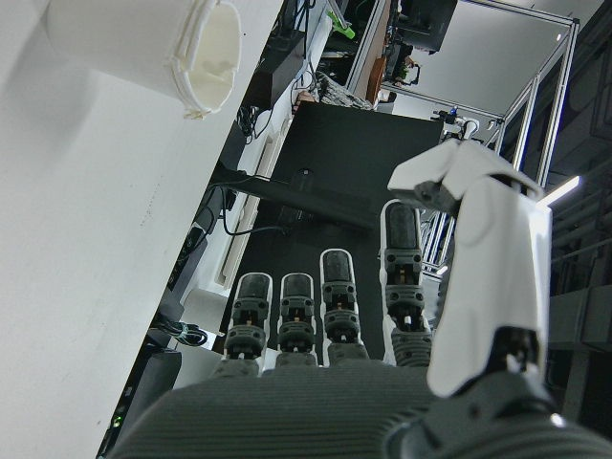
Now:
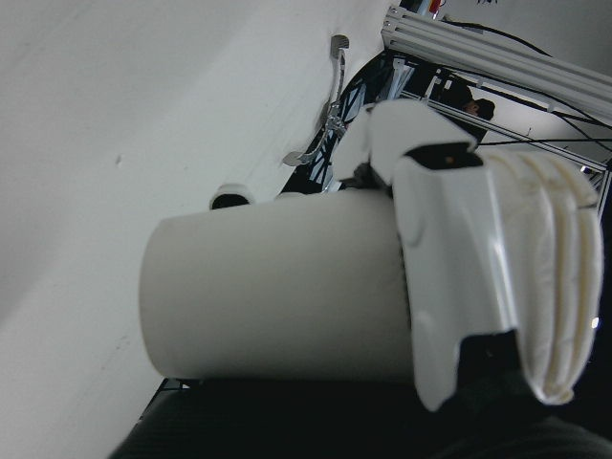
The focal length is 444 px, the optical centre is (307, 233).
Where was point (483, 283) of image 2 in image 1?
moved
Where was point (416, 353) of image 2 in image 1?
on the gripper
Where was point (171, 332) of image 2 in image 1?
out of view
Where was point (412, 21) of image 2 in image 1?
out of view
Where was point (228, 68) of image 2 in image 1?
out of view
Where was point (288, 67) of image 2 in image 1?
out of view
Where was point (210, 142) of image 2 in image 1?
out of view
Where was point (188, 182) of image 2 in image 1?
out of view
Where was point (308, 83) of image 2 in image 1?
out of view
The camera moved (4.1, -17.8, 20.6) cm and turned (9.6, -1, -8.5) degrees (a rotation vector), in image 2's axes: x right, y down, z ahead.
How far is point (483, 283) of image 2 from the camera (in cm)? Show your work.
Same point in image 1: it moved, so can't triangulate
Estimated depth ≈ 7.7 cm
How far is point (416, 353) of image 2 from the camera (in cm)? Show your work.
Same point in image 1: it moves with the camera, so can't triangulate
Estimated depth ≈ 8.7 cm
